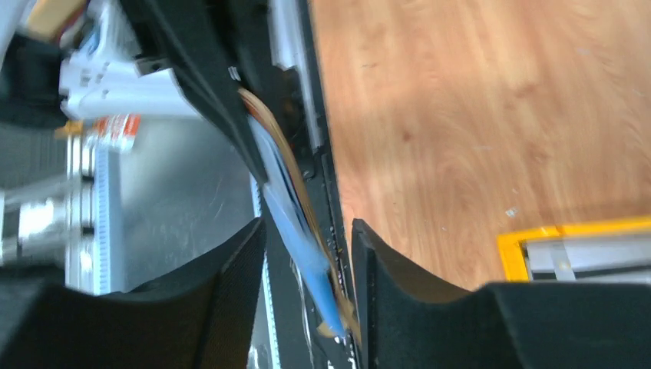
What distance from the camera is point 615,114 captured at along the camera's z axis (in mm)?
407

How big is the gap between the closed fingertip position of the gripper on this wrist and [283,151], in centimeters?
4.1

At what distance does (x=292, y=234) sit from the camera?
182 mm

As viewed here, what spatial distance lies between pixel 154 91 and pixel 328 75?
10.83 inches

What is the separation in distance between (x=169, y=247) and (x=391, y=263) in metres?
0.59

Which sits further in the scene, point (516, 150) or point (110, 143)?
point (110, 143)

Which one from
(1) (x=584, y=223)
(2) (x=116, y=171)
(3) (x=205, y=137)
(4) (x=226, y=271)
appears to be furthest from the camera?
(2) (x=116, y=171)

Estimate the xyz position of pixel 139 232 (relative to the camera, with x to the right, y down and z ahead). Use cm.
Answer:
(-35.1, 9.6, 63.0)

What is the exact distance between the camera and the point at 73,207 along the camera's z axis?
2.300 ft

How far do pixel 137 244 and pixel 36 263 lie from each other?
318mm

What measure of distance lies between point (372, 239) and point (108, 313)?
0.09m

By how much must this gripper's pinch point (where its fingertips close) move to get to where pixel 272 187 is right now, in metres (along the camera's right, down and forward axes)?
(-0.021, -0.017, 0.028)

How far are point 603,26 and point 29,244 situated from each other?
1.08 metres

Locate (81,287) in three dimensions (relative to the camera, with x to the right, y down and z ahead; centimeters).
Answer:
(-48.3, 21.1, 65.7)

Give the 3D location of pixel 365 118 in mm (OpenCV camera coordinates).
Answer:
(68, -101, 516)

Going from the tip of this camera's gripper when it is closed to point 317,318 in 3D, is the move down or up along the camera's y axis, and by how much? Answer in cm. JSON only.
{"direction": "down", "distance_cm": 18.2}

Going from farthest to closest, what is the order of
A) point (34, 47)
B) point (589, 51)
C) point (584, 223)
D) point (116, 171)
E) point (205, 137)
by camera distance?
point (116, 171)
point (205, 137)
point (589, 51)
point (584, 223)
point (34, 47)

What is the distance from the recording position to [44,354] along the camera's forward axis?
0.04m

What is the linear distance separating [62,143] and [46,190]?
114 mm

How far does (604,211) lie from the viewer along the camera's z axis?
39.5 centimetres

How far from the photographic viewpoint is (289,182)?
173 millimetres

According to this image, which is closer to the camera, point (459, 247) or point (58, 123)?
point (58, 123)

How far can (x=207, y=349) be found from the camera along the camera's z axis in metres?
0.08

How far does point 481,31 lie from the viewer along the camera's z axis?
47.9cm

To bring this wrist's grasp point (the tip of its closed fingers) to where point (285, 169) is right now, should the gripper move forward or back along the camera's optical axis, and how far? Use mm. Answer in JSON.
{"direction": "forward", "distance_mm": 20}

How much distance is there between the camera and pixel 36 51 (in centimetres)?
35.5

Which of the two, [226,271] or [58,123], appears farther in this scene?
[58,123]
